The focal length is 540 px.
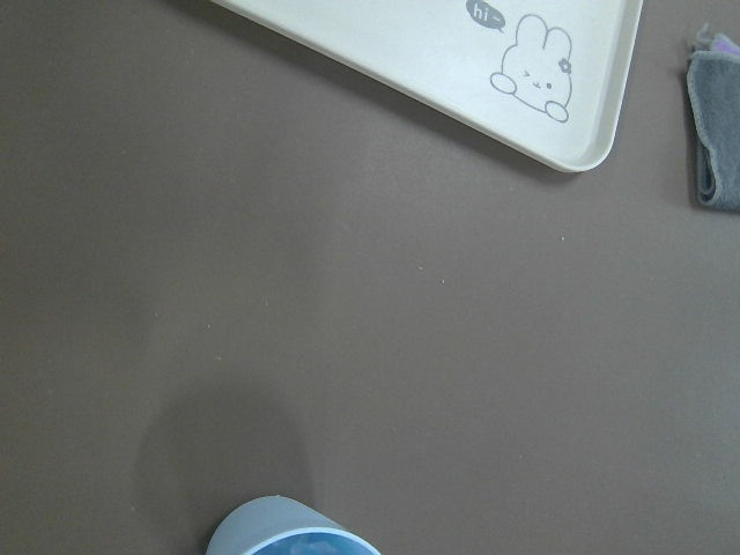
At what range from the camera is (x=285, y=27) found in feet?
0.928

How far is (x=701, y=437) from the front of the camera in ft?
1.181

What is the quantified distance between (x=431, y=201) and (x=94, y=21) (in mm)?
194

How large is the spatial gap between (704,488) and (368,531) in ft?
0.778

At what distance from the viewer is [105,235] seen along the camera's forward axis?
252 millimetres

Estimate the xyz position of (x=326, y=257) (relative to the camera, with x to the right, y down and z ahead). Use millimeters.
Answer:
(-23, -12, 286)

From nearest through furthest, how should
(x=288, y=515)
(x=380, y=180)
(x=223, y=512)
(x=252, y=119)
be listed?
(x=288, y=515) → (x=223, y=512) → (x=252, y=119) → (x=380, y=180)

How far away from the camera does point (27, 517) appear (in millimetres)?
230

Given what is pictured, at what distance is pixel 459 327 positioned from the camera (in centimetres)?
30.8

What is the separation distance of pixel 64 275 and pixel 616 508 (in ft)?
1.102

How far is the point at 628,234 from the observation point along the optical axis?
1.171 feet

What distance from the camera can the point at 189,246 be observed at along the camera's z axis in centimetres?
26.4

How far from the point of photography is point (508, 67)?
336 millimetres

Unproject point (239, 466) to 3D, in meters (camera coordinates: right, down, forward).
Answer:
(-0.063, 0.090, 0.261)

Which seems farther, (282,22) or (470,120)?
(470,120)

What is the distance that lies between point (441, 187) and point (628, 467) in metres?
0.211

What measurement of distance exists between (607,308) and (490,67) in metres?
0.169

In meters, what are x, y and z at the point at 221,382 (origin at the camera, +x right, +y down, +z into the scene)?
(-0.073, 0.049, 0.262)

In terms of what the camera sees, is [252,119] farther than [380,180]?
No

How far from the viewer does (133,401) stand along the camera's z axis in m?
0.248

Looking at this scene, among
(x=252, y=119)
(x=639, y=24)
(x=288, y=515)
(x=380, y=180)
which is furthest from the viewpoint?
(x=639, y=24)

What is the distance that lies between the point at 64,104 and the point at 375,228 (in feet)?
0.533

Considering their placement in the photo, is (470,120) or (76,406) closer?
(76,406)
